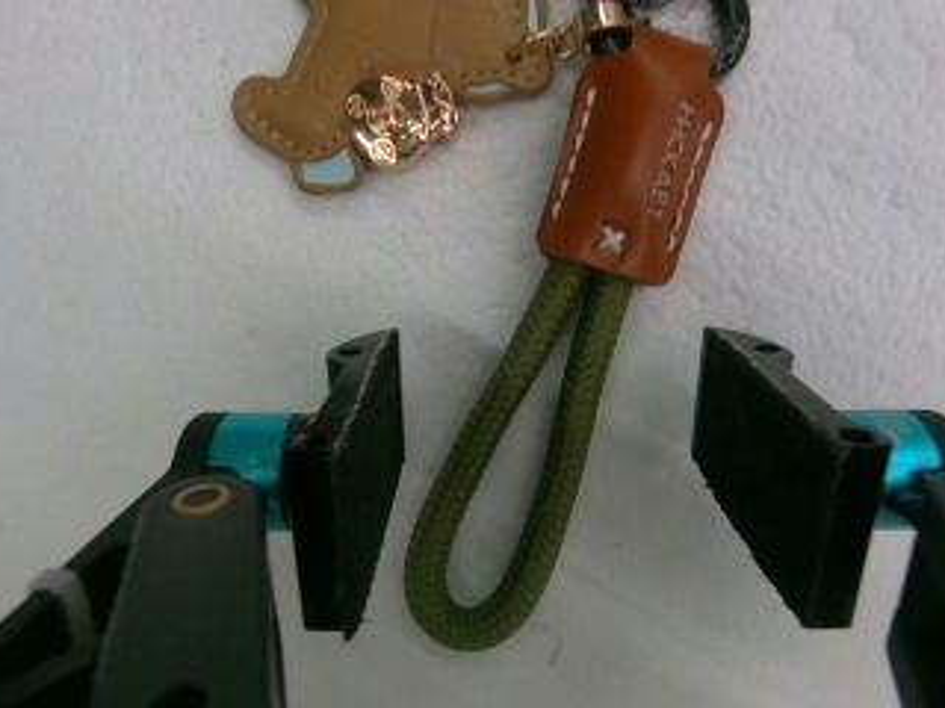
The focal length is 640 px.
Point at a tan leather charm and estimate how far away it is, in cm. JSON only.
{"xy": [648, 110], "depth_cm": 9.9}
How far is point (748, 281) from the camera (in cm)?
11.1
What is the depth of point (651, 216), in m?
0.101
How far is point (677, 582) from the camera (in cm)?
11.2
